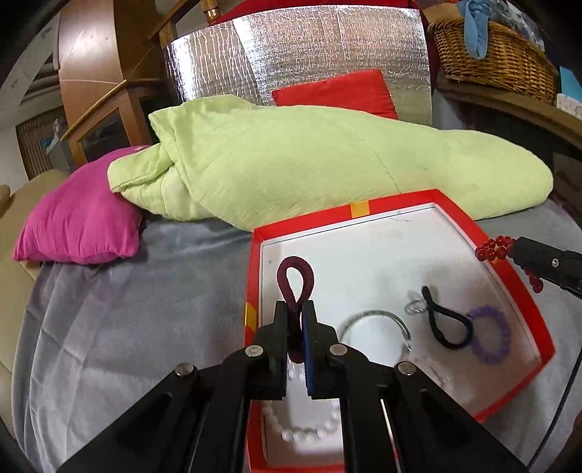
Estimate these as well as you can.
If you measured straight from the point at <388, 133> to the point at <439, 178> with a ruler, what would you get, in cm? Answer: approximately 9.5cm
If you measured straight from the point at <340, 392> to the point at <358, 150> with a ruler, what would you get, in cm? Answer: approximately 26.2cm
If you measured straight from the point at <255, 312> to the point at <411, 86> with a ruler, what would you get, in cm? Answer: approximately 92.0cm
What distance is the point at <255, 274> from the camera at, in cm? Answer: approximately 24.2cm
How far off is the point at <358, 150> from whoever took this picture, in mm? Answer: approximately 250mm
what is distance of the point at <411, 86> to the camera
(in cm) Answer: approximately 58.6cm
